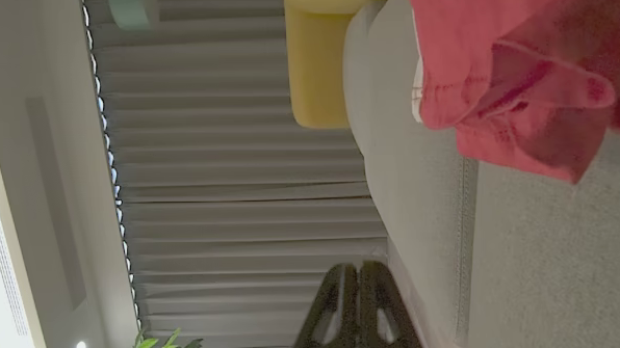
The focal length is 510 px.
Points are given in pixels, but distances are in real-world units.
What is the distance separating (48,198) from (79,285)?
69.9 cm

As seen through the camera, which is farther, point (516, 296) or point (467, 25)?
point (516, 296)

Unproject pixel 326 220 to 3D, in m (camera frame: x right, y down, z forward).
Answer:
(0.127, 0.363, 3.940)

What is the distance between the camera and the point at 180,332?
4179mm

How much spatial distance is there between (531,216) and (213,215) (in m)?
3.81

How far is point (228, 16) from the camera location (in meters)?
3.66

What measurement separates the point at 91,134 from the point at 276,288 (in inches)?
69.27

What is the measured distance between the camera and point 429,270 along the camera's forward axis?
68.3 centimetres

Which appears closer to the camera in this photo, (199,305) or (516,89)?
(516,89)

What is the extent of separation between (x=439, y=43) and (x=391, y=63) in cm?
74.3

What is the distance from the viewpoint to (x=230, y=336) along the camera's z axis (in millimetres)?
4171

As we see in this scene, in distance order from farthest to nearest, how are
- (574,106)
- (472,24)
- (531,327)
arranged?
(531,327)
(472,24)
(574,106)

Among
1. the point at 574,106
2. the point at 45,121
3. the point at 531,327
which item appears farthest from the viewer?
the point at 45,121

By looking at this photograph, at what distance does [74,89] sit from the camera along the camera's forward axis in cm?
376.7

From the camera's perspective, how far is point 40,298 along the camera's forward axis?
11.128 feet

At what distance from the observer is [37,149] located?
3536 mm

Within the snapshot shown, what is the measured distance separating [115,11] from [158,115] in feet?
2.74

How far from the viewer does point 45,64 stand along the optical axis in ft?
12.11

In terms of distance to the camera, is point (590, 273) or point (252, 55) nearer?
point (590, 273)

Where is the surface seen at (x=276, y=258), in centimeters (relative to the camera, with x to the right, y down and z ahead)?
(-26.3, 66.5, 401.9)

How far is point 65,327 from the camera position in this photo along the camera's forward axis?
360.8 centimetres

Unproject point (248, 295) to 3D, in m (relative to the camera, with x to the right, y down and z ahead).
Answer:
(-0.496, 0.981, 4.092)

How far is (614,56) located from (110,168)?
4.07m
